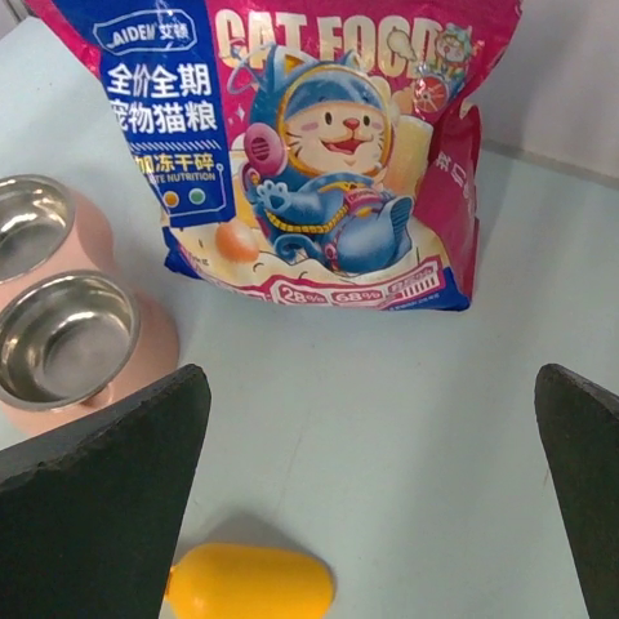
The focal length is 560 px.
What is the distance that the fingertips are from the food bag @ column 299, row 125?

around 27.1 centimetres

